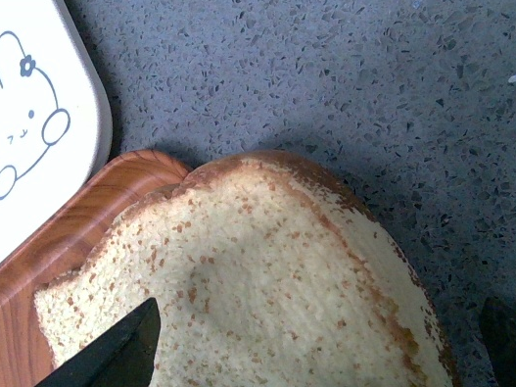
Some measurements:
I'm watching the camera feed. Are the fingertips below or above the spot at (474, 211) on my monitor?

below

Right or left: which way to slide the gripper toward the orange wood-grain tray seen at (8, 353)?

left

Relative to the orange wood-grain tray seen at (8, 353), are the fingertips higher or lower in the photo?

higher

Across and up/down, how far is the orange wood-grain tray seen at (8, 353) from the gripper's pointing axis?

146 millimeters left, 87 millimeters down

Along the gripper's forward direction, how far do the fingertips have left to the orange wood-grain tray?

60 millimeters

